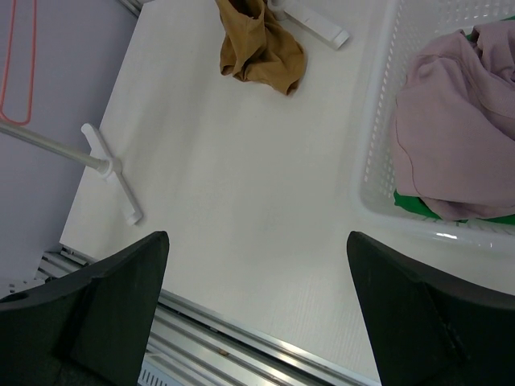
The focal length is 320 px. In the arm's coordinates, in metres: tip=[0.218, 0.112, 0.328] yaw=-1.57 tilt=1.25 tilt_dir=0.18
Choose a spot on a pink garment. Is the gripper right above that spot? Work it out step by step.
Pink garment: pixel (453, 132)
Where the gripper would land: (378, 278)
Gap right in the image ≈ 0.106 m
Gap up in the image ≈ 0.119 m
Image right, in the arm's axes = (cos(yaw), sin(yaw)) = (cos(-1.57), sin(-1.57)) = (0.001, -1.000)
Image up, in the arm's axes = (-sin(yaw), cos(yaw)) = (1.000, 0.001)
Move = gap right * image right + gap up * image up = 0.106 * (0.001, -1.000) + 0.119 * (1.000, 0.001) = (0.119, -0.106) m
Target = tip + move = (0.218, 0.112) + (0.119, -0.106) = (0.337, 0.006) m
Distance to move = sqrt(0.119^2 + (-0.106)^2) = 0.159 m
Lined up (within 0.02 m)? 0.159 >= 0.02, so no
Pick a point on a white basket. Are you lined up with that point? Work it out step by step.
White basket: pixel (414, 22)
Where the gripper would land: (378, 278)
Gap right in the image ≈ 0.099 m
Gap up in the image ≈ 0.322 m
Image right, in the arm's axes = (cos(yaw), sin(yaw)) = (cos(-1.57), sin(-1.57)) = (0.001, -1.000)
Image up, in the arm's axes = (-sin(yaw), cos(yaw)) = (1.000, 0.001)
Move = gap right * image right + gap up * image up = 0.099 * (0.001, -1.000) + 0.322 * (1.000, 0.001) = (0.322, -0.099) m
Target = tip + move = (0.218, 0.112) + (0.322, -0.099) = (0.540, 0.013) m
Distance to move = sqrt(0.322^2 + (-0.099)^2) = 0.337 m
Lined up (within 0.02 m)? 0.337 >= 0.02, so no
